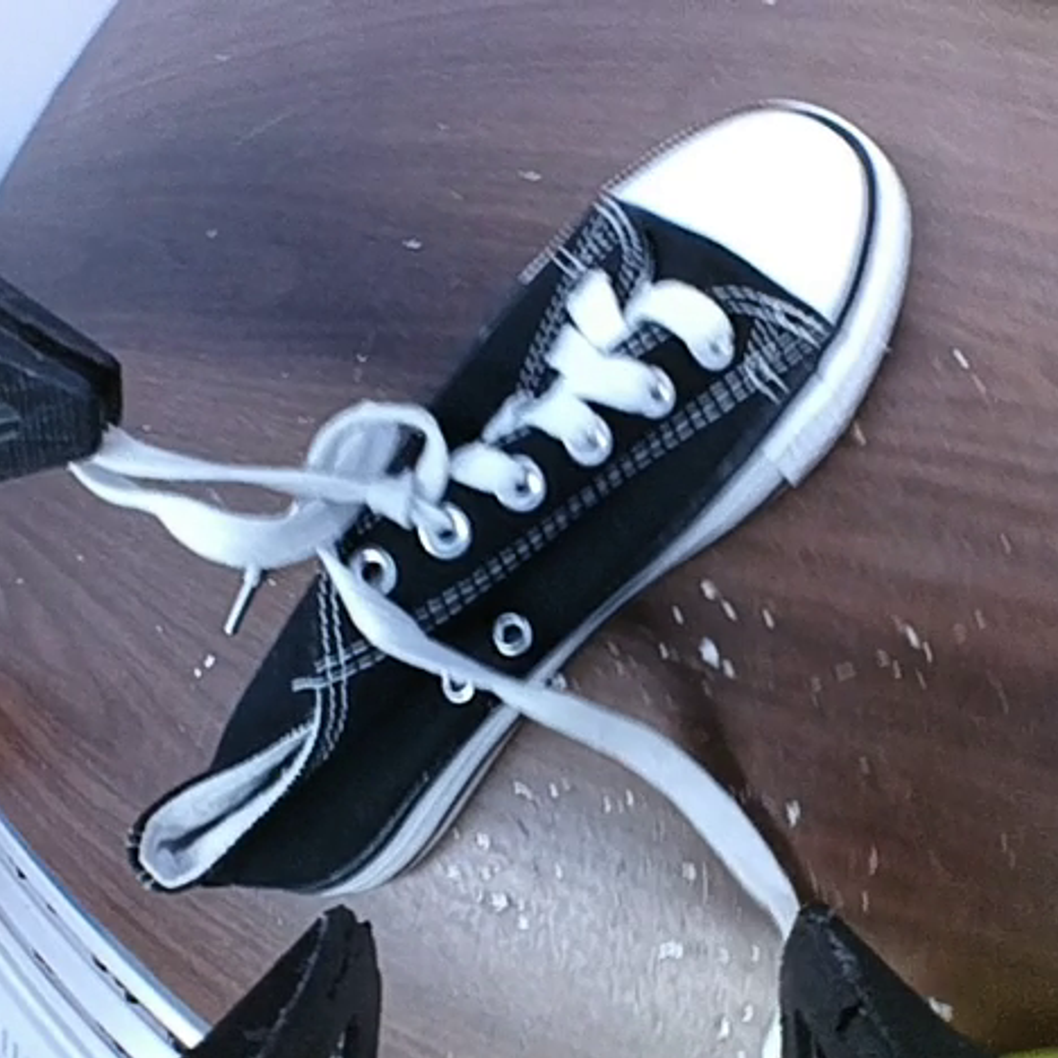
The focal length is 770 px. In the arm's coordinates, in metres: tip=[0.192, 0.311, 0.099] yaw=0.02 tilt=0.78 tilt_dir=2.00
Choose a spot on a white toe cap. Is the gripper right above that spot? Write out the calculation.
White toe cap: at (769, 181)
Spot straight below the gripper: (712, 859)
Error right in the image ≈ 0.035 m
Error up in the image ≈ 0.149 m
Image right, in the arm's axes = (cos(yaw), sin(yaw)) = (cos(0.02), sin(0.02)) = (1.000, 0.020)
Image up, in the arm's axes = (-sin(yaw), cos(yaw)) = (-0.020, 1.000)
Move = error right × image right + error up × image up = 0.035 × (1.000, 0.020) + 0.149 × (-0.020, 1.000) = (0.032, 0.150) m
Target = tip + move = (0.192, 0.311) + (0.032, 0.150) = (0.224, 0.461) m
Length of the move = √(0.032² + 0.150²) = 0.153 m
Lined up (within 0.02 m)? 0.153 ≥ 0.02, so no
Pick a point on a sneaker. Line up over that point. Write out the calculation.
Sneaker: at (674, 362)
Spot straight below the gripper: (712, 859)
Error right in the image ≈ 0.009 m (measured in the arm's xy plane; from this camera angle, the point appears left of the landing spot)
Error up in the image ≈ 0.103 m
Image right, in the arm's axes = (cos(yaw), sin(yaw)) = (cos(0.02), sin(0.02)) = (1.000, 0.020)
Image up, in the arm's axes = (-sin(yaw), cos(yaw)) = (-0.020, 1.000)
Move = error right × image right + error up × image up = 0.009 × (1.000, 0.020) + 0.103 × (-0.020, 1.000) = (0.007, 0.103) m
Target = tip + move = (0.192, 0.311) + (0.007, 0.103) = (0.199, 0.414) m
Length of the move = √(0.007² + 0.103²) = 0.103 m
Lined up to begin with (within 0.02 m)? 0.103 ≥ 0.02, so no
